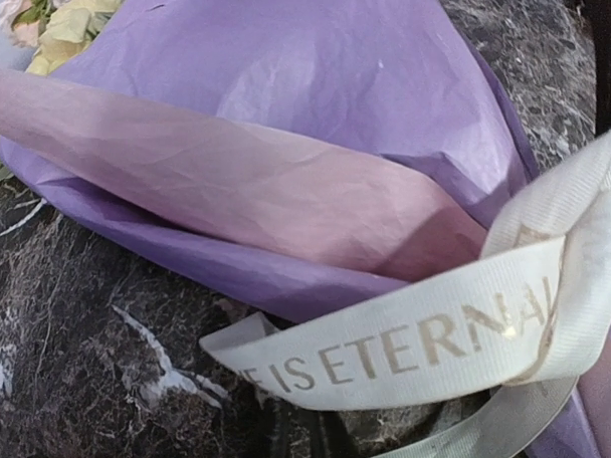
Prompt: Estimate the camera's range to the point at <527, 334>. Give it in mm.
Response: around 65 millimeters

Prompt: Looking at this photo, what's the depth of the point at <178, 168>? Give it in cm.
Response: around 8.1 centimeters

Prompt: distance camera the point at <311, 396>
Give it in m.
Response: around 0.078 meters

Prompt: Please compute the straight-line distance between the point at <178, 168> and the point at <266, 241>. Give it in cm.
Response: around 3.4 centimeters

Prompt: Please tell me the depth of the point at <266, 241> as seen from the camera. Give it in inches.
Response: around 4.0 inches

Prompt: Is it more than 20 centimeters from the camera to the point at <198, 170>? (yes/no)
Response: no

